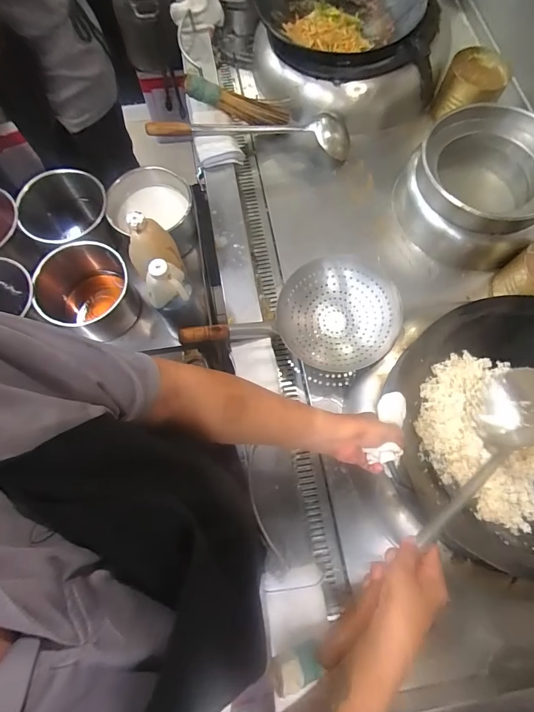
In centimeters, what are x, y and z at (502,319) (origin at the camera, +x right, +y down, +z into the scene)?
(41.7, -6.4, 63.8)

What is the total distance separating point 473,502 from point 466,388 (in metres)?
0.195

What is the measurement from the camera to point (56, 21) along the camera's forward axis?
71.3 cm

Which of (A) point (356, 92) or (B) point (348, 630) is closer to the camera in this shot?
(B) point (348, 630)

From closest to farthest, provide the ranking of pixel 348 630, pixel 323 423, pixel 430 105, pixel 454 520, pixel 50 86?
pixel 348 630, pixel 323 423, pixel 454 520, pixel 50 86, pixel 430 105

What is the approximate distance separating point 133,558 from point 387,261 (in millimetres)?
831

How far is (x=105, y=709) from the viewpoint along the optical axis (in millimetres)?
205

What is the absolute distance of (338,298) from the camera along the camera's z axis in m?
0.813

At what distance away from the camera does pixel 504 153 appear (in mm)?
861

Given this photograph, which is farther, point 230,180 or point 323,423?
point 230,180

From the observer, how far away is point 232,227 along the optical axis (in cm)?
83.5

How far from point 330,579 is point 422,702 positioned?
8.70 inches

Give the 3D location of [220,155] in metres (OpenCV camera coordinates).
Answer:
(-0.119, -0.507, 0.915)

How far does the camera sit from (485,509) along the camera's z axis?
591mm

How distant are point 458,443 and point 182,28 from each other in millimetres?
1306

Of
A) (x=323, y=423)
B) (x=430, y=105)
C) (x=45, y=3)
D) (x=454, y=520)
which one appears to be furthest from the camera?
(x=430, y=105)

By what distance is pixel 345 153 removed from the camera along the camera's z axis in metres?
0.959

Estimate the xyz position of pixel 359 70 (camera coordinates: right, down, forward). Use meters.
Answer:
(0.235, -0.724, 0.916)

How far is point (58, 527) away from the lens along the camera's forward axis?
0.223m

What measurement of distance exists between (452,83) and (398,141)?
191 millimetres

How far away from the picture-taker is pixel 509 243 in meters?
0.806

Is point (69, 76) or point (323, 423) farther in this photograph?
point (69, 76)

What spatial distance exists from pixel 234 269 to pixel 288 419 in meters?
0.460
